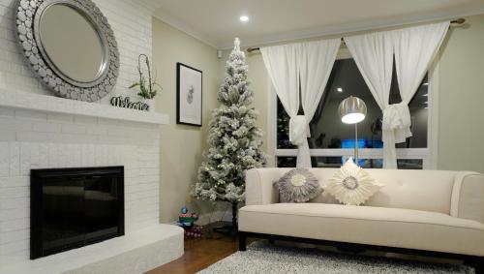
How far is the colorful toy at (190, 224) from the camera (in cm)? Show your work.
Endpoints: (183, 206), (195, 237)
Actual span ≈ 37.7 cm
Span in the image = √((195 − 183)² + (237 − 206)²) = 33 px
Focal length ≈ 360 px
Distance from the camera = focal length × actual span ÷ span in the image = 360 × 37.7 ÷ 33 = 411.3 cm
